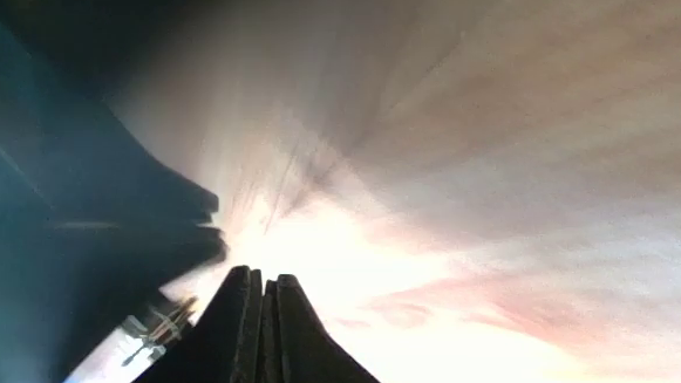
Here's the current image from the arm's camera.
the point at (631, 357) range from camera ... 13.9 centimetres.
the point at (535, 205) range from camera ... 13.0 centimetres.
the point at (543, 211) range from camera ... 13.0 centimetres.
